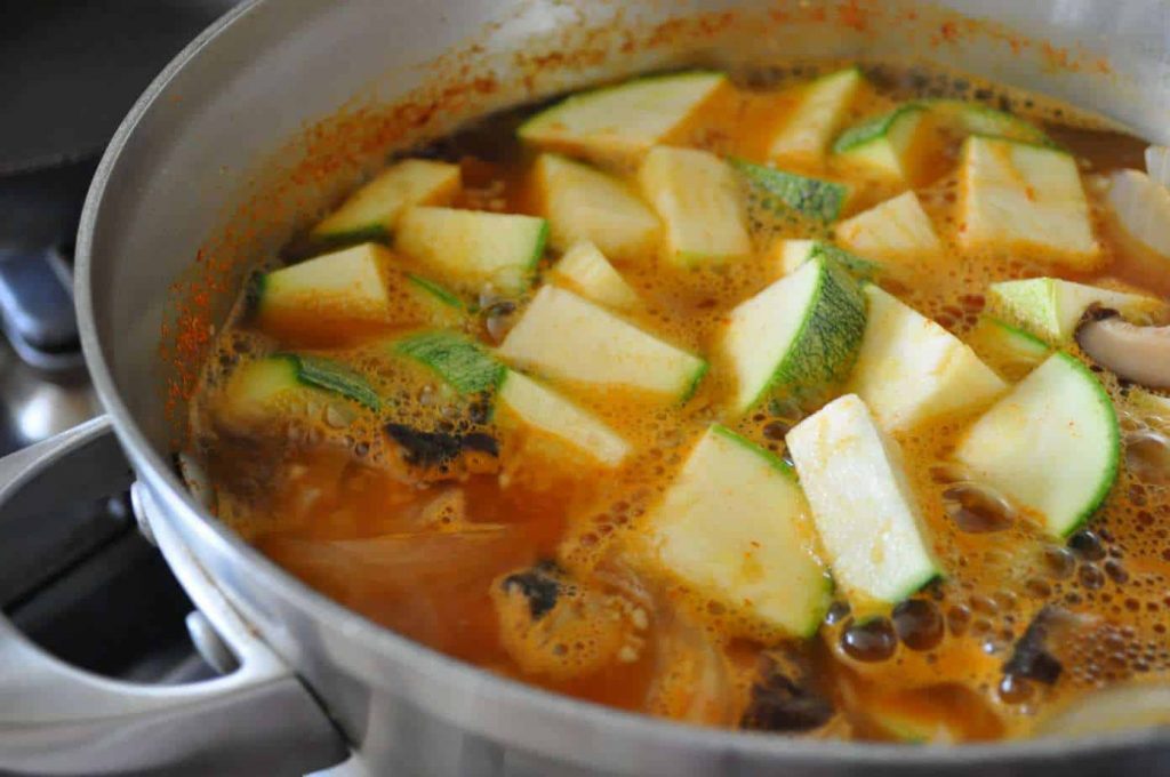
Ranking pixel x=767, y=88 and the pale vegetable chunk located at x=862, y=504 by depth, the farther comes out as pixel x=767, y=88.
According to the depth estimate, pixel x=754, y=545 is 0.302 meters from the camera.
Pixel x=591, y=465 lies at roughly 0.321 meters from the camera.
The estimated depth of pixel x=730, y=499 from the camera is 0.307 meters.
